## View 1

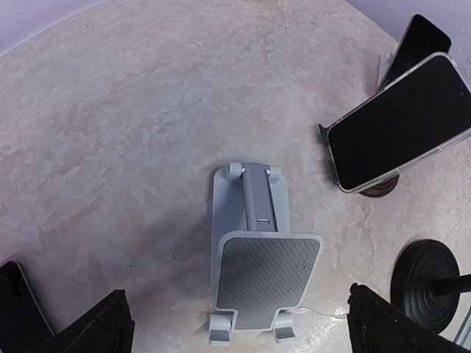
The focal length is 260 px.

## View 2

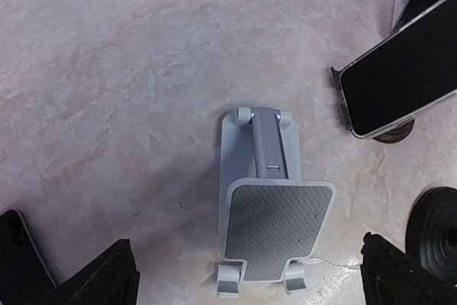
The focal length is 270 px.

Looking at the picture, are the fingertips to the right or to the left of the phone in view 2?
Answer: left
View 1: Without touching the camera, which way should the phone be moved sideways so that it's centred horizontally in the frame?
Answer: left
